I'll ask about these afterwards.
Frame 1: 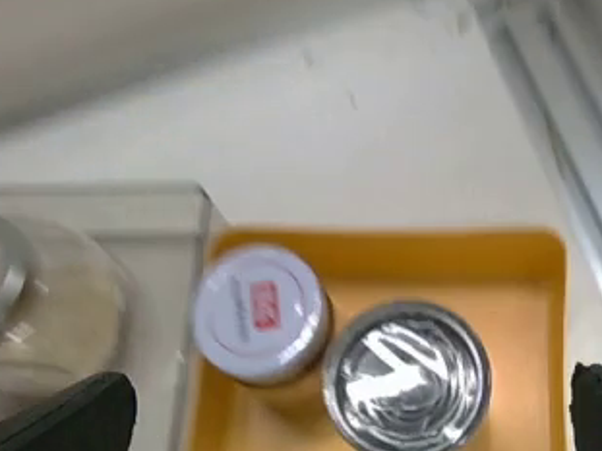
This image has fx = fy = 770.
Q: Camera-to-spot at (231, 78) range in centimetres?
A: 52.1
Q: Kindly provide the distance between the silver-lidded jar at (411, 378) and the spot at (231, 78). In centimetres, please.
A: 30.0
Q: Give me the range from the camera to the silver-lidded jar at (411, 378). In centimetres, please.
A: 27.7
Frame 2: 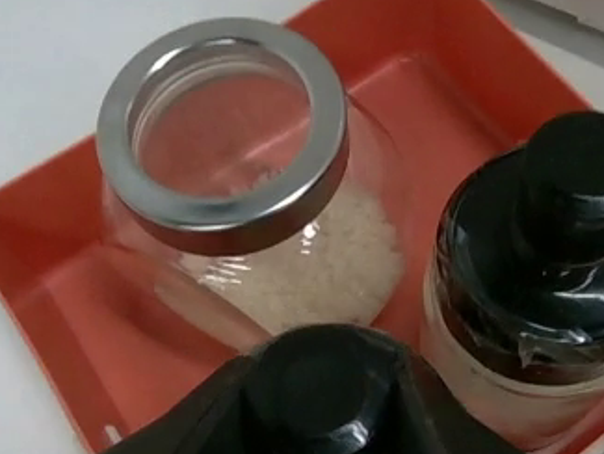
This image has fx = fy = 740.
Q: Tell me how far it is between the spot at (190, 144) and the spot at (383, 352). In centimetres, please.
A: 9.8
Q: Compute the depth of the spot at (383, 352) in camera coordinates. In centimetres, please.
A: 13.0
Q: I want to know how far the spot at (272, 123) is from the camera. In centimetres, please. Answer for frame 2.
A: 20.5
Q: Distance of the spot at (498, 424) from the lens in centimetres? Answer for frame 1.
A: 38.6
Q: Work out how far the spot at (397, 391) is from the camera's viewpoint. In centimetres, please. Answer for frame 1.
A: 27.6
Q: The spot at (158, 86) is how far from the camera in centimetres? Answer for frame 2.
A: 21.1
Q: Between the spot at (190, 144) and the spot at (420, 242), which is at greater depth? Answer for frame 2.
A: spot at (420, 242)
